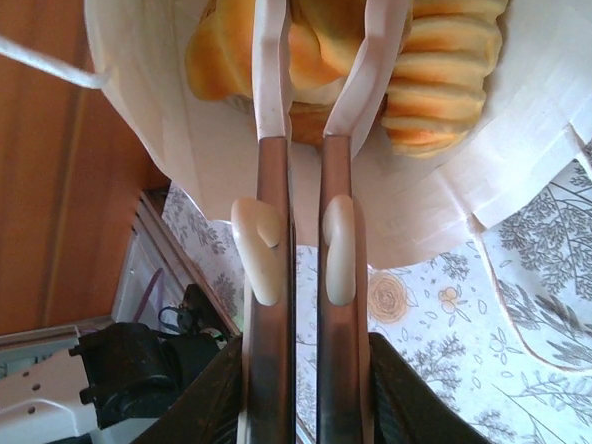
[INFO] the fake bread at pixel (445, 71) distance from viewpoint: 20.0 cm
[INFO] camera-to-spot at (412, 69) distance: 20.3 cm
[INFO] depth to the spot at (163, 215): 59.4 cm
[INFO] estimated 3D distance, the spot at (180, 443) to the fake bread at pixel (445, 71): 20.4 cm
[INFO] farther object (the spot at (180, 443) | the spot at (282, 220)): The spot at (282, 220)
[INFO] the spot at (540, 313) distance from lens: 22.2 cm
